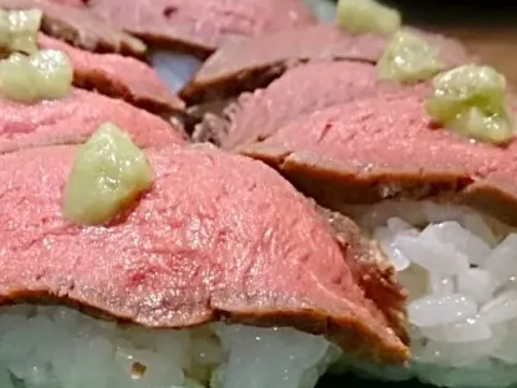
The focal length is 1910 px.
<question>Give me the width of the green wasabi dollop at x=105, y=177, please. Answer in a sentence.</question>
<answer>A gripper closing on the green wasabi dollop at x=105, y=177 needs an opening of about 0.4 in.</answer>
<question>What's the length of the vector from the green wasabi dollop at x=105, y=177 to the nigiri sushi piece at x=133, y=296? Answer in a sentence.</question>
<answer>The real-world distance between the green wasabi dollop at x=105, y=177 and the nigiri sushi piece at x=133, y=296 is approximately 0.7 in.</answer>
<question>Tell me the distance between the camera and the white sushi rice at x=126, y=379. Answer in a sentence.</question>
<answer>Looking through the camera, the white sushi rice at x=126, y=379 is about 9.9 in away.</answer>
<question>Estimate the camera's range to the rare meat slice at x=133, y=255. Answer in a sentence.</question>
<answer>The rare meat slice at x=133, y=255 has a depth from the camera of 9.8 in.</answer>
